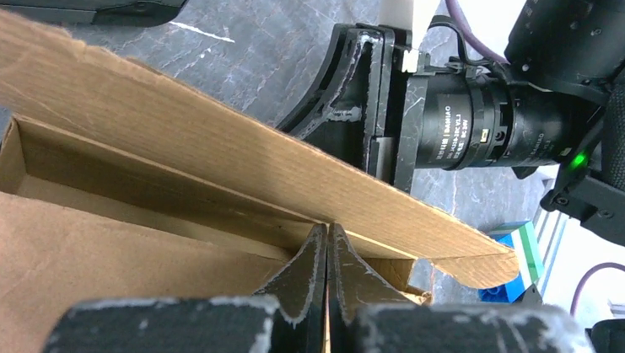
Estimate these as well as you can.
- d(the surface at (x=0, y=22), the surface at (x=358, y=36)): 12cm
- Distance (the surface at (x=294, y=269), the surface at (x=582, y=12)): 16cm
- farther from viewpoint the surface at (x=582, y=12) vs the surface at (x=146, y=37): the surface at (x=146, y=37)
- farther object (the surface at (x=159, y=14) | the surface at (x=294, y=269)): the surface at (x=159, y=14)
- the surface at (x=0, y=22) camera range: 7cm
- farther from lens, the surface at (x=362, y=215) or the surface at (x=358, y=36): the surface at (x=358, y=36)
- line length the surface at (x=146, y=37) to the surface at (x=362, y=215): 17cm
